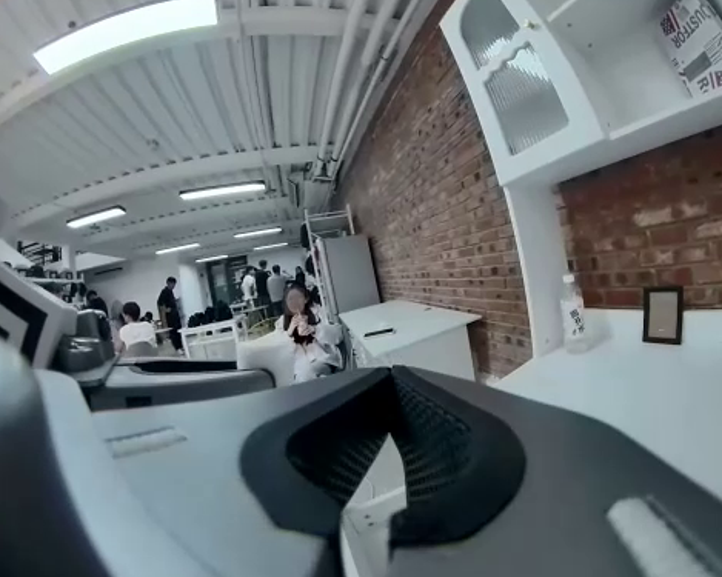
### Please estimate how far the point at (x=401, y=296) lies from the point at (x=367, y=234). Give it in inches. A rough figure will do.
36 inches

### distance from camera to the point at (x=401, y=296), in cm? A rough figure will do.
210 centimetres

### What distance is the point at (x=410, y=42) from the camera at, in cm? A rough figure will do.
96 centimetres

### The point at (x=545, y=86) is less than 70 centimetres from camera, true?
yes

